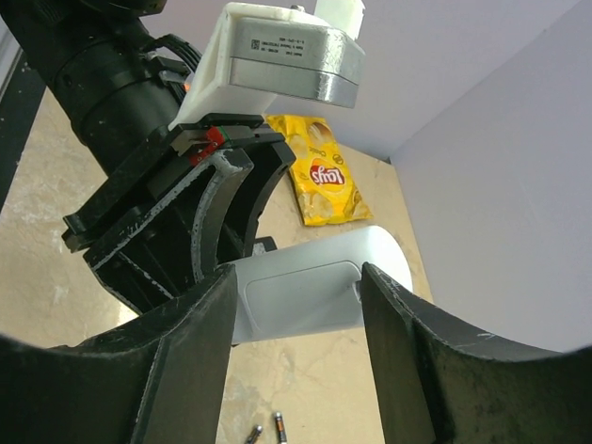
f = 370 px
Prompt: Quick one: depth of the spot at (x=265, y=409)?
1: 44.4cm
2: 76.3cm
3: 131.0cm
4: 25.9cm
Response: 1

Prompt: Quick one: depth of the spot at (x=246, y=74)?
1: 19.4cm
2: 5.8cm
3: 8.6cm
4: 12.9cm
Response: 4

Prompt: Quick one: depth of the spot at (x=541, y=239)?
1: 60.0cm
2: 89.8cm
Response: 1

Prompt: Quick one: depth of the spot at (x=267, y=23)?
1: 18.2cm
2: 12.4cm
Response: 2

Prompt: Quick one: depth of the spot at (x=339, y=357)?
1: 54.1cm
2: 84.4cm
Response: 1

